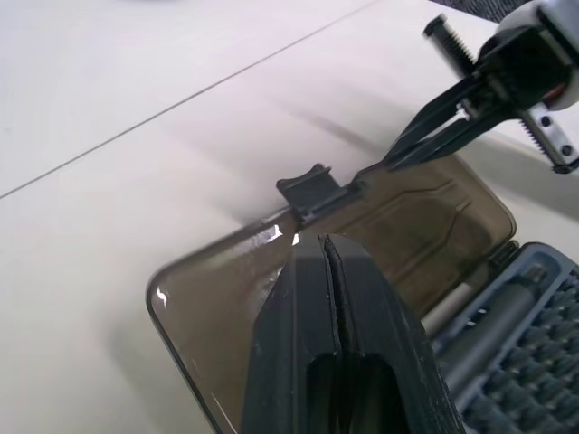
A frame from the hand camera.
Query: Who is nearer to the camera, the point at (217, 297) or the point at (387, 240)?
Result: the point at (217, 297)
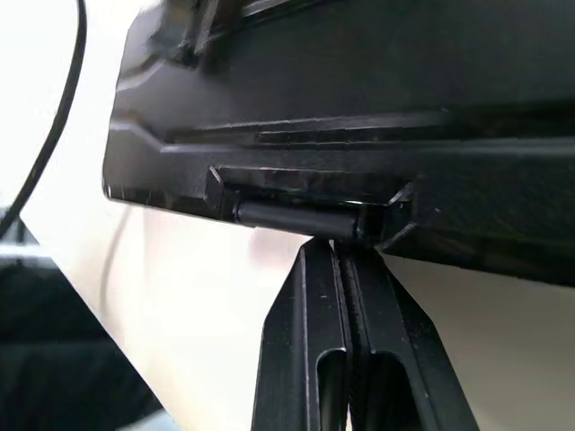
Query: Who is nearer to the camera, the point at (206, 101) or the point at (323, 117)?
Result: the point at (323, 117)
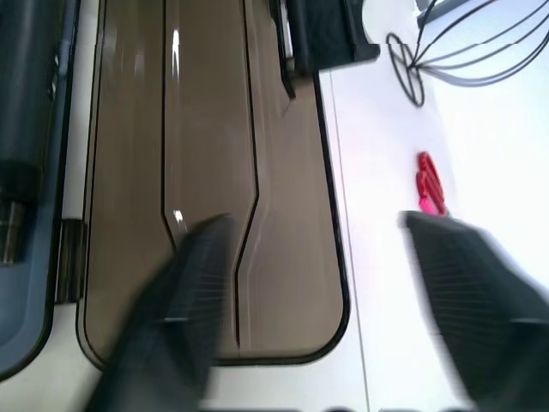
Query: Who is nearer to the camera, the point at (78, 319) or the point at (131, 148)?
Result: the point at (78, 319)
